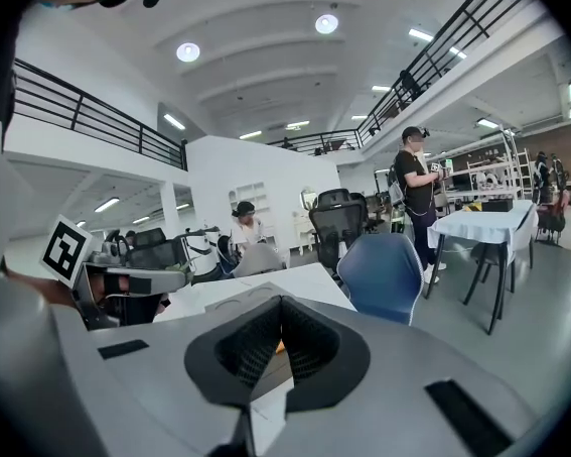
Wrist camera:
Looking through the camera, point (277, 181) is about 360 centimeters away.
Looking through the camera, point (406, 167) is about 116 centimeters away.
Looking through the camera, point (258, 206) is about 361 centimeters away.
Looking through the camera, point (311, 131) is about 715 centimeters away.
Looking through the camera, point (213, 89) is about 371 centimeters away.
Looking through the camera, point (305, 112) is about 571 centimeters away.
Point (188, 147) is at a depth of 354 centimeters.
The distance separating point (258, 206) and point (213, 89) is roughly 446 centimeters.
